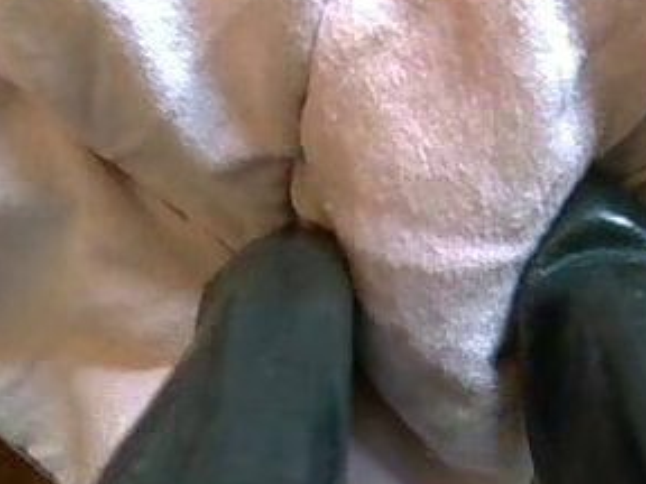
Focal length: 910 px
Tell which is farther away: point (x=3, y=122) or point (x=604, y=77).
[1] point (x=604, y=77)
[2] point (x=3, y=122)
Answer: 2
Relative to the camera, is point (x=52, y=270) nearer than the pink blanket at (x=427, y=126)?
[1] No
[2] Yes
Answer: 1
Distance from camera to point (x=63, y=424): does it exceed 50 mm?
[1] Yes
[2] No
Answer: 1
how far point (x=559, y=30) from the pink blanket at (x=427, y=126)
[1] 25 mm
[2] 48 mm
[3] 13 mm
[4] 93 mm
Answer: 3
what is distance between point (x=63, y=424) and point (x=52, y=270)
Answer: 23 mm
